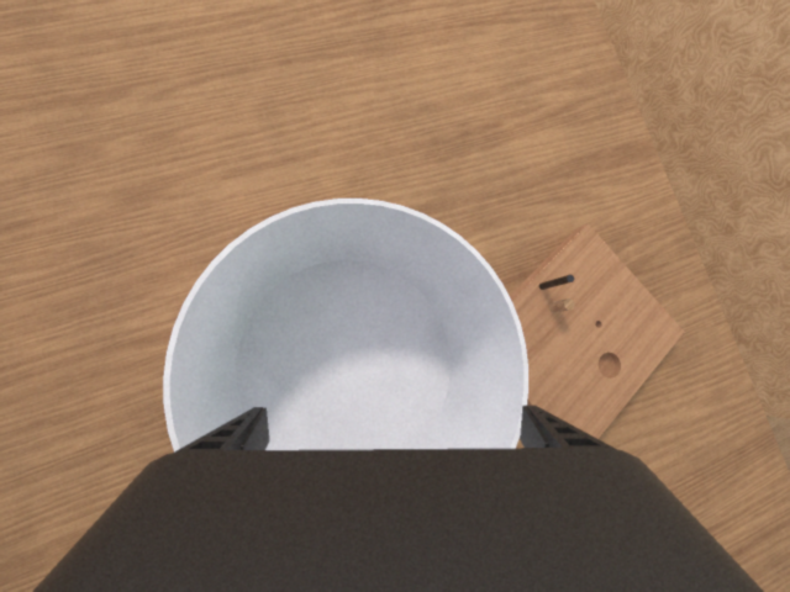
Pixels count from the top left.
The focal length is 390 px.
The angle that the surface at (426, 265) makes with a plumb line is 6 deg.
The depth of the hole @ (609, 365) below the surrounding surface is 0.8 centimetres.
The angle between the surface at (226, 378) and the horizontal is 82 deg.
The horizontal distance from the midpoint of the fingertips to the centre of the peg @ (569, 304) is 17.5 centimetres.
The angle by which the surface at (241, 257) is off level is 87 deg.
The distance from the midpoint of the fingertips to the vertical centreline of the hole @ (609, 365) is 21.2 centimetres.
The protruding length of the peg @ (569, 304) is 2.2 centimetres.
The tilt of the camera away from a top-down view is 13 deg.
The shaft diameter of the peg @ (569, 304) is 0.9 centimetres.
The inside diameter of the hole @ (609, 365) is 2.2 centimetres.
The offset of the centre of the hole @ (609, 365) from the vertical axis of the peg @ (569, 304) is 7.0 centimetres.
